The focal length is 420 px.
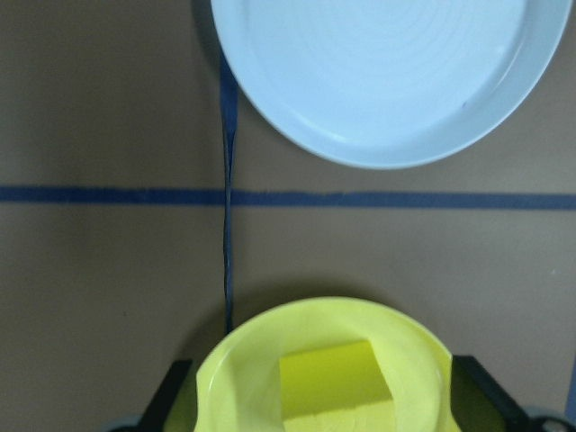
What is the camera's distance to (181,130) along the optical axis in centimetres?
25.4

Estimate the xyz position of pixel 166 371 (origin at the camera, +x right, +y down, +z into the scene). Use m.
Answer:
(-0.087, 0.108, 0.288)

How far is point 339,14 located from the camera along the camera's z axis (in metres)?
0.240

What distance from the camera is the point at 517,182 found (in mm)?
269

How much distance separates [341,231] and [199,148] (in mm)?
105

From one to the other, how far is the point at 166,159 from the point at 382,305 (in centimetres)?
16.9

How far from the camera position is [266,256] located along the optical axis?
0.273 meters

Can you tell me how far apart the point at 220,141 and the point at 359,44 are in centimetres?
10.1

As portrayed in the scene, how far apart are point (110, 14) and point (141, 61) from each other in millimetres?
30

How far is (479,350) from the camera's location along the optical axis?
0.967 feet

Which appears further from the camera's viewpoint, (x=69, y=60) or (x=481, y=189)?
(x=481, y=189)

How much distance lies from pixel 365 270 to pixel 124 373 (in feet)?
0.592

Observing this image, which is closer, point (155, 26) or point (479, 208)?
point (155, 26)

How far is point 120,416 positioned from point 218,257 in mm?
138

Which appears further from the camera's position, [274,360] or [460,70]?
[274,360]

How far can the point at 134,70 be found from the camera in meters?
0.245

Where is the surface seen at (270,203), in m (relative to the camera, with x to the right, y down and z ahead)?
(-0.014, -0.007, 0.266)

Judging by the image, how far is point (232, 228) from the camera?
0.268 m

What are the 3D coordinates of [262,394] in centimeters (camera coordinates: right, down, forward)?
(-2.0, 12.5, 28.9)

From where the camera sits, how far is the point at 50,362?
283 mm

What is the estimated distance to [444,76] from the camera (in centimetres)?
25.0
